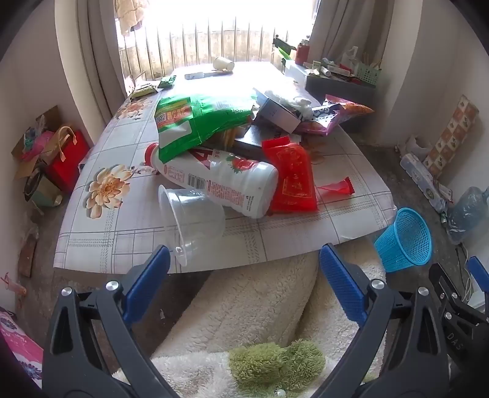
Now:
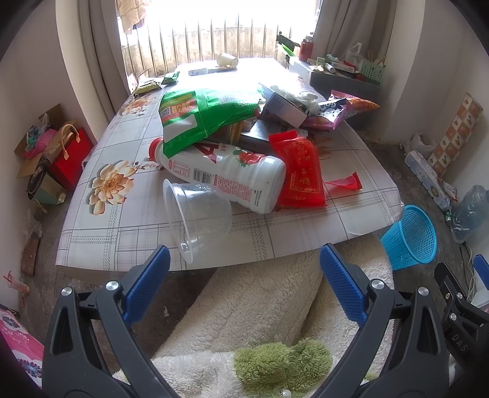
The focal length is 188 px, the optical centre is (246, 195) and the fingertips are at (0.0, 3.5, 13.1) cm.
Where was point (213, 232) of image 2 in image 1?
[207, 236]
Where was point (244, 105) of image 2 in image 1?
[237, 111]
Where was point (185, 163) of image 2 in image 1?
[180, 168]
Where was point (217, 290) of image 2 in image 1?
[212, 292]
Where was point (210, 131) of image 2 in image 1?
[204, 138]
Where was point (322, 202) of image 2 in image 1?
[314, 206]
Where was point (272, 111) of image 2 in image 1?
[265, 117]
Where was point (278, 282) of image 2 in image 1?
[271, 285]
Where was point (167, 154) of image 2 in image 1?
[162, 159]
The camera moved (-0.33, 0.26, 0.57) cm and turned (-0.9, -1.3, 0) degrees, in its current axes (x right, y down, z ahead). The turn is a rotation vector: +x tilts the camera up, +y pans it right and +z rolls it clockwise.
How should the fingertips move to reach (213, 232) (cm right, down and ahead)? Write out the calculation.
In image 1: (207, 236)
Lens distortion: small
Without the rotation = (207, 236) rotated by (0.9, 1.3, 0) degrees = (212, 233)
Shift in x = 212 - 213 = -1 px, too small to triangulate
Estimated depth: about 18.8 cm
Right of the camera = (x - centre x) * depth / focal length = (213 - 246) * 18.8 / 188 = -3.3 cm
Down from the camera = (y - centre y) * depth / focal length = (232 - 195) * 18.8 / 188 = 3.7 cm
From the fingertips = (right, down, depth) - fingertips = (-3.3, 3.7, 18.8) - (0.0, 3.5, 13.1) = (-3.3, 0.2, 5.7) cm
Between the fingers? no
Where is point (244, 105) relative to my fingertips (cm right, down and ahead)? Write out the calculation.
In image 1: (237, 111)
Lens distortion: small
Without the rotation = (237, 111) rotated by (0.9, 1.3, 0) degrees = (241, 108)
Shift in x = 241 - 244 = -3 px, too small to triangulate
Estimated depth: about 20.9 cm
Right of the camera: about -0.2 cm
Down from the camera: about -10.9 cm
From the fingertips = (right, down, depth) - fingertips = (-0.2, -10.9, 20.9) - (0.0, 3.5, 13.1) = (-0.2, -14.4, 7.8) cm
Between the fingers? no
